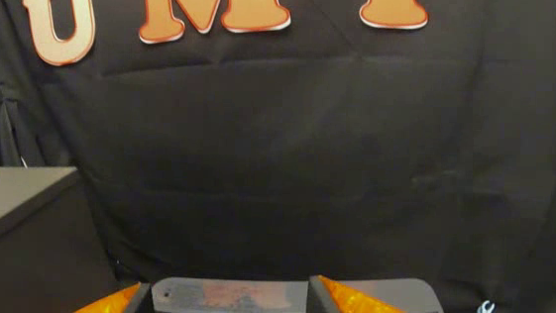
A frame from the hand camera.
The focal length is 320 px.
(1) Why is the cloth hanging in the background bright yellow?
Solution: The cloth isn't yellow; it's black.
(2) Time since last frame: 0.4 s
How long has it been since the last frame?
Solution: It has been 0.4 s since the last frame.
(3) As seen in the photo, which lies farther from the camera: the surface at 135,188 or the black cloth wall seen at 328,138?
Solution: surface at 135,188
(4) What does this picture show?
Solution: A black cloth backdrop with large letters along the top, a dark box-like object on the left, and a gripper with orange tips at the bottom.
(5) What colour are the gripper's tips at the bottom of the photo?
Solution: Mostly orange
